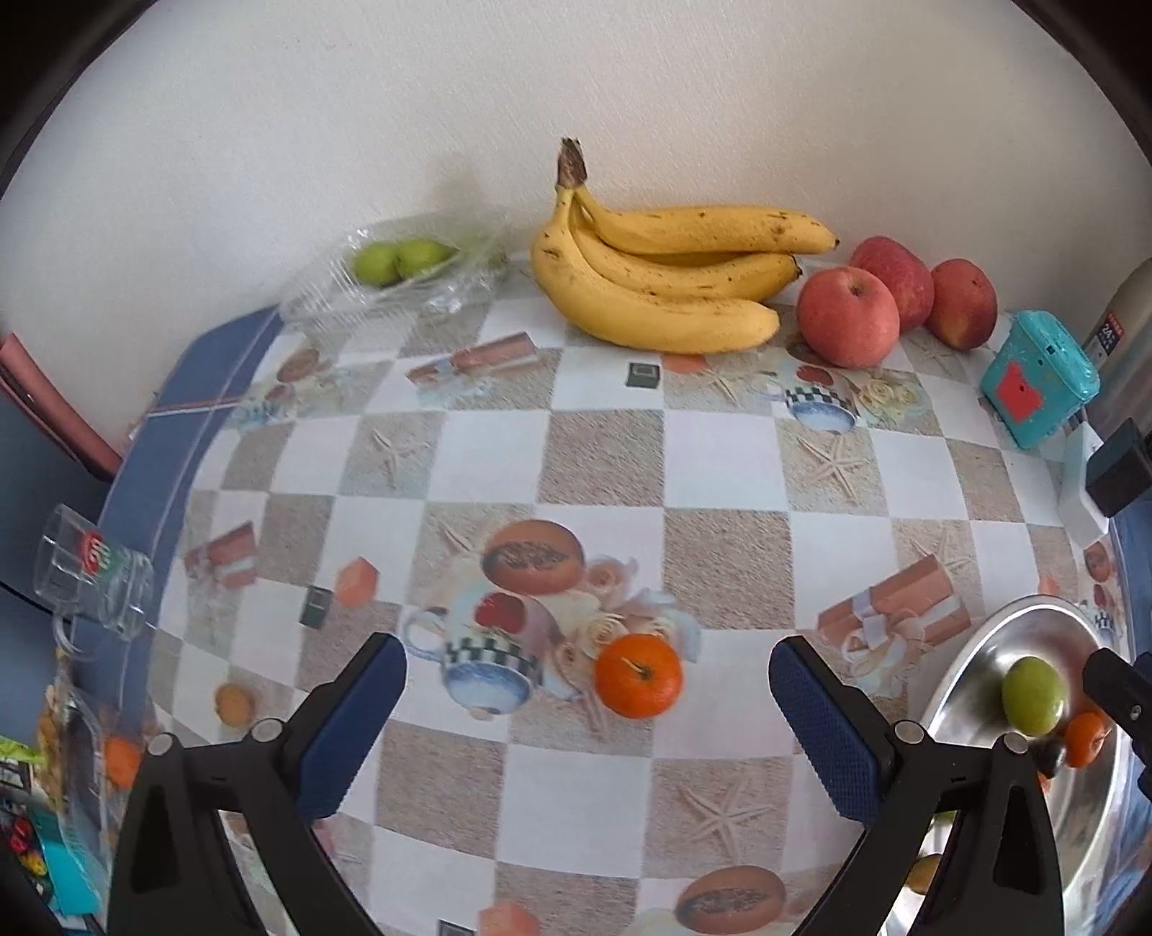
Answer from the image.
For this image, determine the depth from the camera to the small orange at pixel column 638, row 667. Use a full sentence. Relative to the camera, the small orange at pixel column 638, row 667 sits at a depth of 0.166 metres.
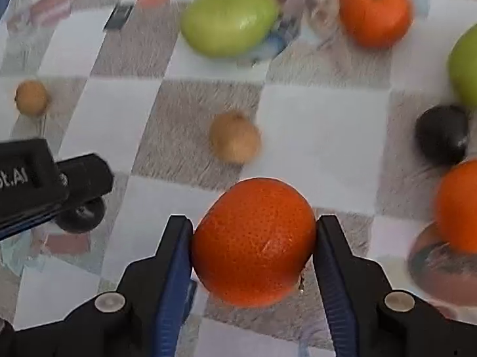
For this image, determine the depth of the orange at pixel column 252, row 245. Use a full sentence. Relative to the camera, the orange at pixel column 252, row 245 sits at a depth of 0.106 metres.
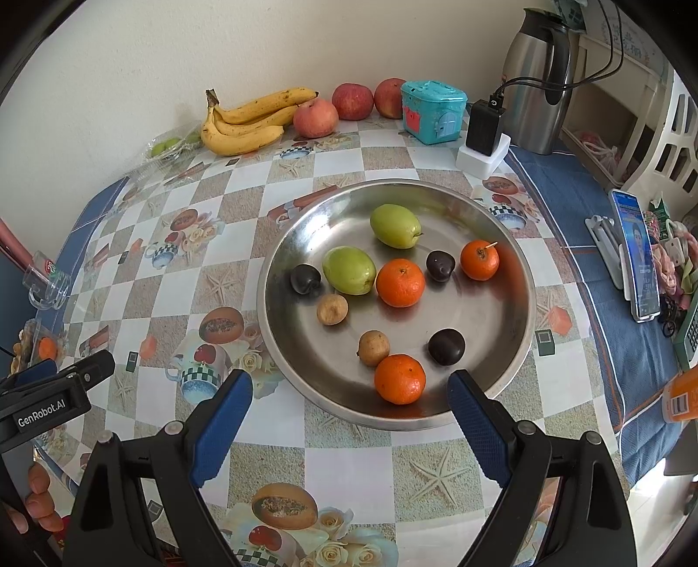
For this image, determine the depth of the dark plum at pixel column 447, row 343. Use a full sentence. Relative to the camera, the dark plum at pixel column 447, row 343 sits at a depth of 0.188 metres.
